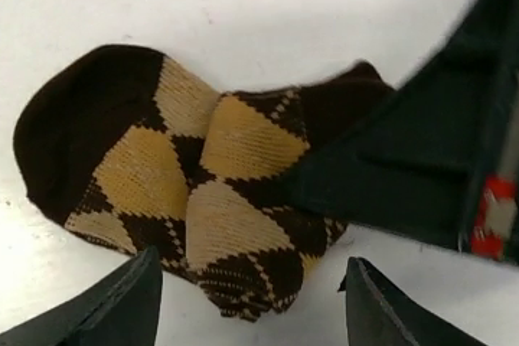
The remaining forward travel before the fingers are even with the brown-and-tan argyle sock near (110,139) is 79 millimetres.
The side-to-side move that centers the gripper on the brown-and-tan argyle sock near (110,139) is 61 millimetres left.
